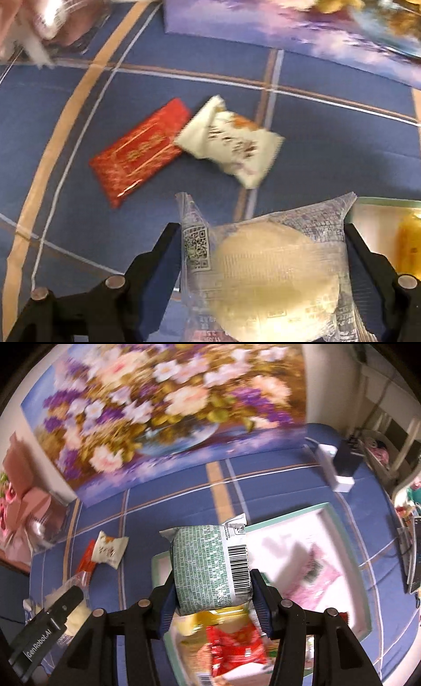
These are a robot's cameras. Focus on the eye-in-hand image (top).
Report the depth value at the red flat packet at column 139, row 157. about 26.0 cm
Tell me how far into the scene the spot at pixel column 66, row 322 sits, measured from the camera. about 6.5 cm
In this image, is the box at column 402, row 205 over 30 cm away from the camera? no
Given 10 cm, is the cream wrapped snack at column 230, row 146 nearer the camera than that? no
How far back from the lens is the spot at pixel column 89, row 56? about 33.8 cm
